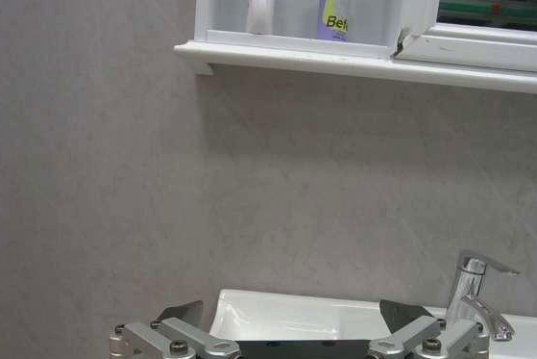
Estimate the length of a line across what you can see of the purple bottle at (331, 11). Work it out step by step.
True size ≈ 4.2 cm
Edge pixels: (319, 10), (349, 13)
Size in the image = √((349 - 319)² + (13 - 10)²) = 30 px
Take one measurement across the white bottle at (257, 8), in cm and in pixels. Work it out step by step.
True size ≈ 3.4 cm
Edge pixels: (249, 8), (274, 10)
Size in the image = √((274 - 249)² + (10 - 8)²) = 25 px
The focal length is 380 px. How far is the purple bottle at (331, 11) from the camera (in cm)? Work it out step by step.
Distance from the camera = focal length · true size / size in the image = 380 · 4.2 / 30 = 53.2 cm
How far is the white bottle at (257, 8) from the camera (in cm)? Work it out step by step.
Distance from the camera = focal length · true size / size in the image = 380 · 3.4 / 25 = 51.7 cm
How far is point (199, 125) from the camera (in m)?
0.63
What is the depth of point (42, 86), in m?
0.63
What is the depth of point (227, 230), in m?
0.66
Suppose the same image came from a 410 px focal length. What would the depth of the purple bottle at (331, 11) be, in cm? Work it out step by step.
Distance from the camera = focal length · true size / size in the image = 410 · 4.2 / 30 = 57.4 cm
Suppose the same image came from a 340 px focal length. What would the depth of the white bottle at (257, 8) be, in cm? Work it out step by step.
Distance from the camera = focal length · true size / size in the image = 340 · 3.4 / 25 = 46.2 cm
